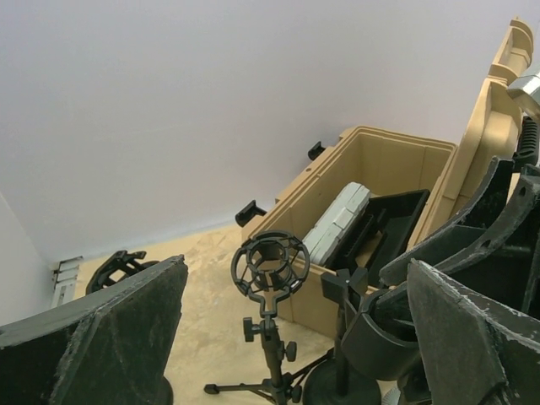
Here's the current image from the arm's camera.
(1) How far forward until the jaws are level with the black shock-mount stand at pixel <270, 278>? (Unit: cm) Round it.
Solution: Approximately 14 cm.
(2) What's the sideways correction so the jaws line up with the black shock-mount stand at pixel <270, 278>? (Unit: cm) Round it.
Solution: 5 cm left.
